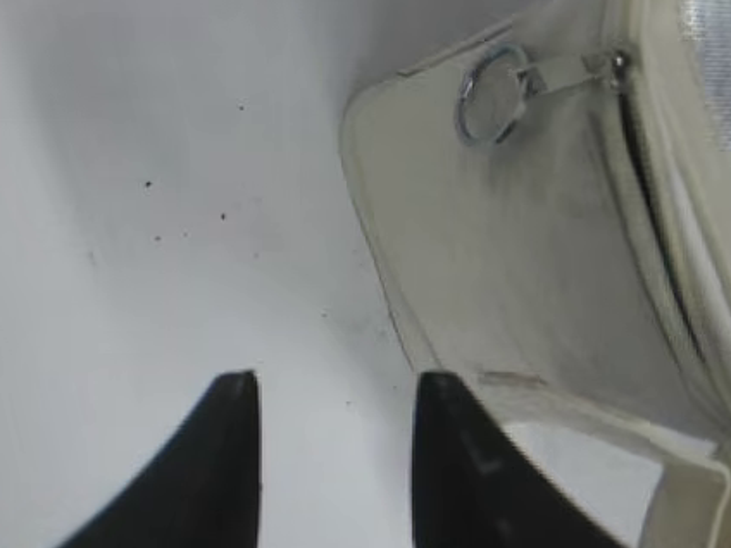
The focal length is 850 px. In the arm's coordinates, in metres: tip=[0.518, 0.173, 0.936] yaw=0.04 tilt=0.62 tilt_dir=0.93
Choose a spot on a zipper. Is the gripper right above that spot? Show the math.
Zipper: at (637, 149)
Where the gripper would land: (115, 363)
Error right in the image: about 0.088 m
Error up in the image: about 0.057 m
Image right, in the arm's axes = (cos(yaw), sin(yaw)) = (cos(0.04), sin(0.04)) = (0.999, 0.040)
Image up, in the arm's axes = (-sin(yaw), cos(yaw)) = (-0.040, 0.999)
Move = error right * image right + error up * image up = 0.088 * (0.999, 0.040) + 0.057 * (-0.040, 0.999) = (0.086, 0.060) m
Target = tip + move = (0.518, 0.173) + (0.086, 0.060) = (0.604, 0.233) m
Distance to move = sqrt(0.086^2 + 0.060^2) = 0.105 m
Lined up (within 0.02 m)? 0.105 >= 0.02, so no
